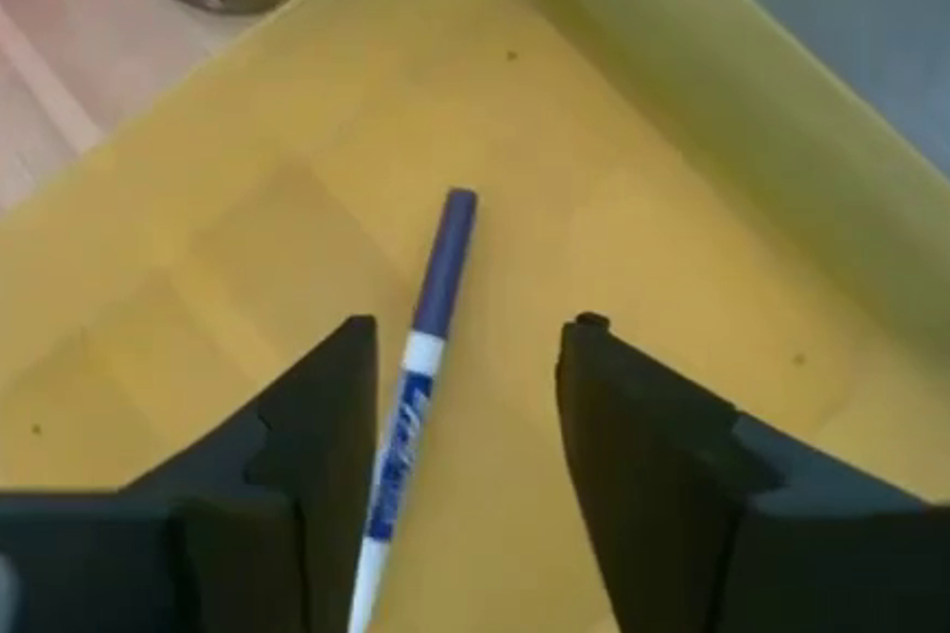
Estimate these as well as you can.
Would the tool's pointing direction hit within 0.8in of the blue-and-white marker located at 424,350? No
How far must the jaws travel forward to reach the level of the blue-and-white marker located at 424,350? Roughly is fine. About 10cm
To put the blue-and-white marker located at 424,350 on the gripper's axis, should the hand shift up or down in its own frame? Down
